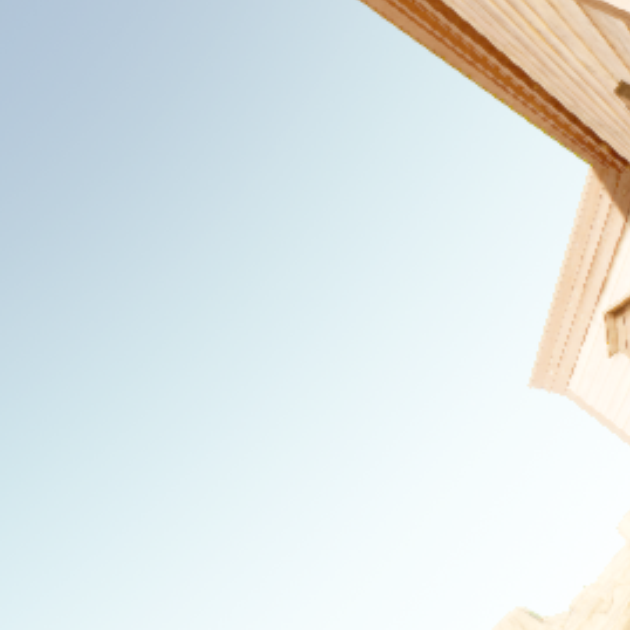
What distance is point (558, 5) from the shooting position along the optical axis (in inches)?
91.0

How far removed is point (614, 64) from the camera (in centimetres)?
273

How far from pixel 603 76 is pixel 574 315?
7067mm

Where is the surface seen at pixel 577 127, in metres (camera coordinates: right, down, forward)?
(2.14, -1.55, 5.87)

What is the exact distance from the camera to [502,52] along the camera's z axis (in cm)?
441

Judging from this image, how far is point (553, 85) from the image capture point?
453 cm

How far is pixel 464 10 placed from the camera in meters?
3.60

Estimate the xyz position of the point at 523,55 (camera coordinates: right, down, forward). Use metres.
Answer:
(1.16, -1.46, 3.96)

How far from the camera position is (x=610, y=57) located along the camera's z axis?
104 inches

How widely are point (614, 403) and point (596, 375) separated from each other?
18.5 inches

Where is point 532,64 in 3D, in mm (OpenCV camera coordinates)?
(1261, -1459, 4124)

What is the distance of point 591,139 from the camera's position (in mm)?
6219

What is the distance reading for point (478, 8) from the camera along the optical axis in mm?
3282

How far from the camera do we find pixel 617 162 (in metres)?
7.26
